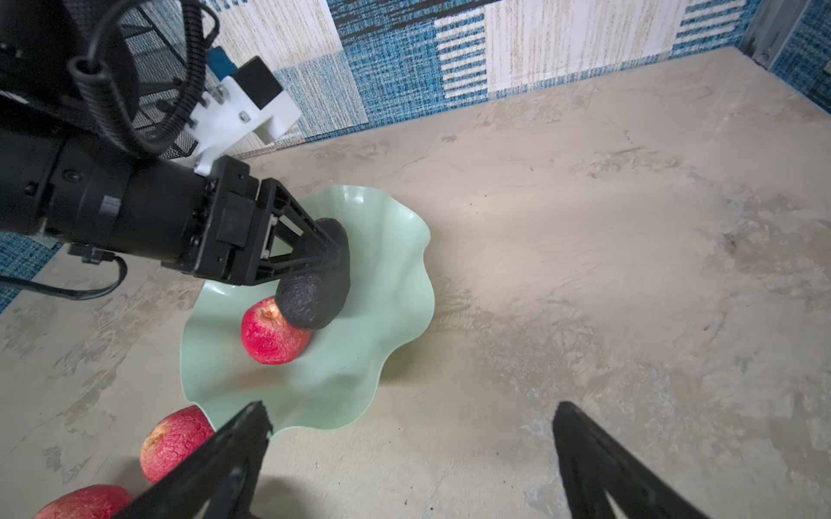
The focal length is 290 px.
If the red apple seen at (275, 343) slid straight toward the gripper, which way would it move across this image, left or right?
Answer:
right
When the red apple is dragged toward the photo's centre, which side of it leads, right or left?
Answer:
right
